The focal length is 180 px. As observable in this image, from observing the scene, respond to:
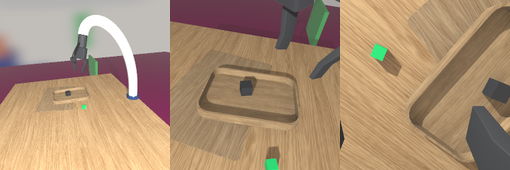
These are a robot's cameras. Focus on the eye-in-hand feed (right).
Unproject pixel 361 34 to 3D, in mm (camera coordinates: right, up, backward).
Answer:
(-117, 95, -315)

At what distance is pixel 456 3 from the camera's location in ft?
1.078

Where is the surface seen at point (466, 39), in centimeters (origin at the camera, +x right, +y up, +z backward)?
(7.2, 8.1, -32.1)

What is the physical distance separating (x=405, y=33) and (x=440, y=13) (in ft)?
0.243

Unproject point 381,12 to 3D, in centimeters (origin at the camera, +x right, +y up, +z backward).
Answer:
(-7.9, 13.3, -31.1)

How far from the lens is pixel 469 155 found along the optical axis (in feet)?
1.339

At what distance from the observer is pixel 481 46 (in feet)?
1.168

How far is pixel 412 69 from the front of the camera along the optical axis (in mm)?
350

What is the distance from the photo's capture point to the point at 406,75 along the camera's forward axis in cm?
35.2

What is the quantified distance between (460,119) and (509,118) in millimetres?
105

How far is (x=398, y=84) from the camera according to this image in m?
0.354

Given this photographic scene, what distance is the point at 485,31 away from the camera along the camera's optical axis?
0.349 m

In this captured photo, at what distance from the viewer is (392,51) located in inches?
13.12

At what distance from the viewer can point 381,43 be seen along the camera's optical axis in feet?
1.069
